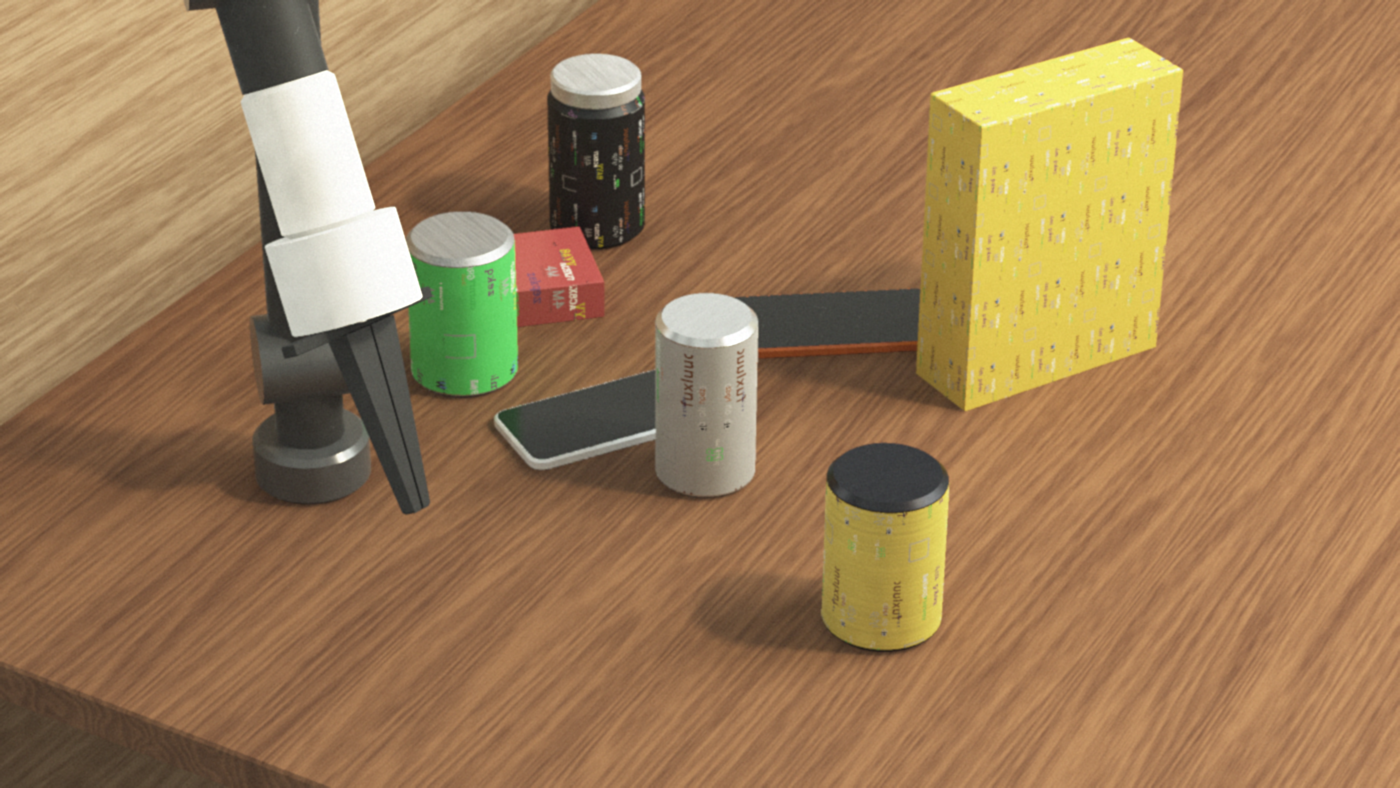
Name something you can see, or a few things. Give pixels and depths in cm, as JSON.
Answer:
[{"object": "box", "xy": [556, 278], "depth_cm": 225.2}, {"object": "jar", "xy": [597, 149], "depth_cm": 230.0}]

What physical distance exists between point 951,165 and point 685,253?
1.037 ft

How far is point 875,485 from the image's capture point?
1.883 m

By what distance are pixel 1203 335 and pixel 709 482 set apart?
0.416 metres

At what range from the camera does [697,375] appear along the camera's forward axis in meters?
2.014

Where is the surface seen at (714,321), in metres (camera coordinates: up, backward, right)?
(0.047, -2.022, 0.009)

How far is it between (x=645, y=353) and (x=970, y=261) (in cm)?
25.8

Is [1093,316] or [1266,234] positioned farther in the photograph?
[1266,234]

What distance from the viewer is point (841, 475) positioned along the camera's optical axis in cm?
189.2

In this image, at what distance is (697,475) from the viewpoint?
6.738 feet

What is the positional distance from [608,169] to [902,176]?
267 mm

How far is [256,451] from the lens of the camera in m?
2.055

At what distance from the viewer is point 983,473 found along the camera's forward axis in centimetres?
209.6

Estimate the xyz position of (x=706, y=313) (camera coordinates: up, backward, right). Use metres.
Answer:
(0.052, -2.030, 0.004)

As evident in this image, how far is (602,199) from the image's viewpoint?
2.322 m

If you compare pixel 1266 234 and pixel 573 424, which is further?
pixel 1266 234

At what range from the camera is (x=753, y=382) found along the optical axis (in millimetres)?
2040

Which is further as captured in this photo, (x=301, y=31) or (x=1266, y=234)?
(x=1266, y=234)
